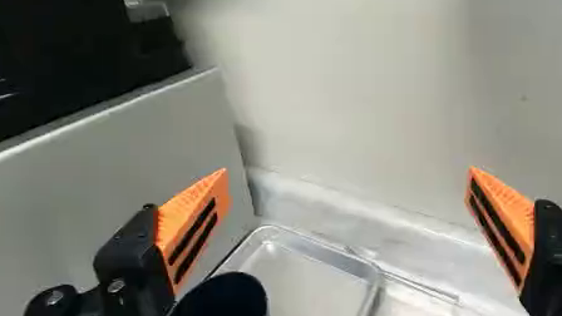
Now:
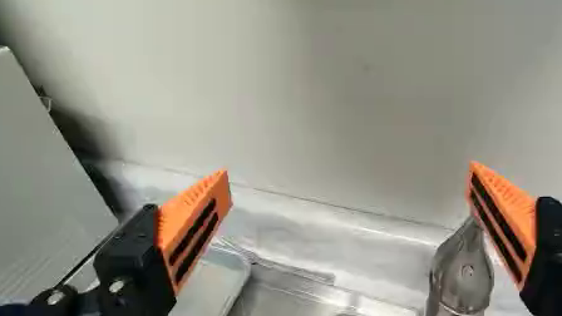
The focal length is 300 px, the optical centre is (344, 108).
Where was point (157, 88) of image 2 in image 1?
[315, 107]
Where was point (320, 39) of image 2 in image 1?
[485, 72]
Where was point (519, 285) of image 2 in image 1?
on the gripper
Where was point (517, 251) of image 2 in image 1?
on the gripper
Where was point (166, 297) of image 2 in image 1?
on the gripper
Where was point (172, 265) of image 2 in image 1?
on the gripper
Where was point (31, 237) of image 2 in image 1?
hidden
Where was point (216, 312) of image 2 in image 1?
[352, 313]
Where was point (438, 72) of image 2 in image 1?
out of view
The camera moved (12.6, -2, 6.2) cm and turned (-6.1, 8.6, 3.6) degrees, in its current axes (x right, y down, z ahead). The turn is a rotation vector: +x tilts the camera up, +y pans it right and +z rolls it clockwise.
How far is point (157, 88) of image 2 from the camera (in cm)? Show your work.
Match in image 1: (315, 107)
Lens distortion: small
Without the rotation = (315, 107) rotated by (6.1, -8.6, -3.6) degrees = (267, 78)
Shift in x = 267 - 157 = 110 px
Pixels from centre = 267 - 344 = -77 px
Depth = (focal length × move right - pixels from centre × move ahead) / shift = (300 × 12.6 - (-77) × 6.2) / 110 = (3780 - (-477.4)) / 110 = 4257.4 / 110 = 38.7 cm
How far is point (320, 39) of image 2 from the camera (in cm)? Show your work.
Match in image 1: (485, 72)
Lens distortion: small
Without the rotation = (485, 72) rotated by (6.1, -8.6, -3.6) degrees = (432, 35)
Shift in x = 432 - 320 = 112 px
Pixels from centre = 432 - 344 = 88 px
Depth = (focal length × move right - pixels from centre × move ahead) / shift = (300 × 12.6 - 88 × 6.2) / 112 = (3780 - 545.6) / 112 = 3234.4 / 112 = 28.9 cm
